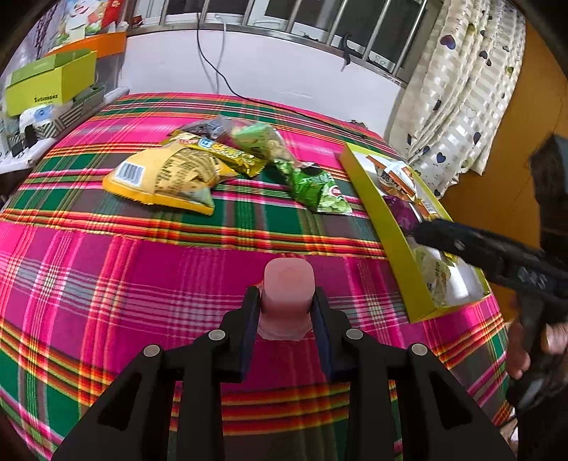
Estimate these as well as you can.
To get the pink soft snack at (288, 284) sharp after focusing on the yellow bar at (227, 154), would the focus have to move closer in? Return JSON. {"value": "yes"}
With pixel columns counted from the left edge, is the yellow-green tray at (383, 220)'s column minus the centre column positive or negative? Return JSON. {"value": "positive"}
